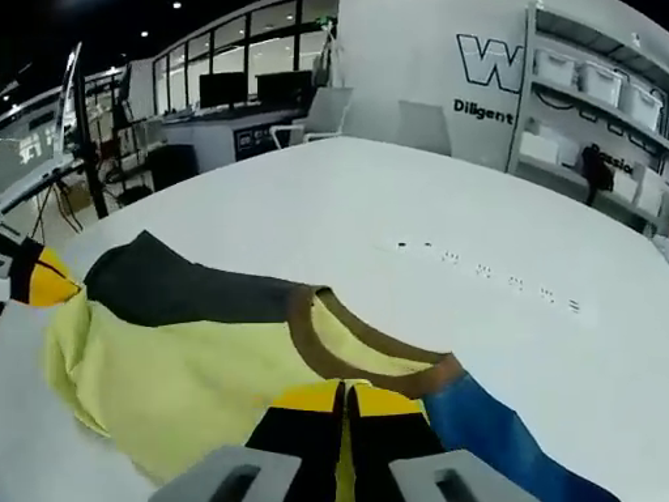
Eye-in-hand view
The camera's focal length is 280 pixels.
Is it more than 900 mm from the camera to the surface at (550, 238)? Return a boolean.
False
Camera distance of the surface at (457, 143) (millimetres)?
2120
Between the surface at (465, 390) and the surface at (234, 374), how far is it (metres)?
0.16
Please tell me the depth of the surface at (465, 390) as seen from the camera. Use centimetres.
15
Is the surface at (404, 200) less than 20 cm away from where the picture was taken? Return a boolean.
False
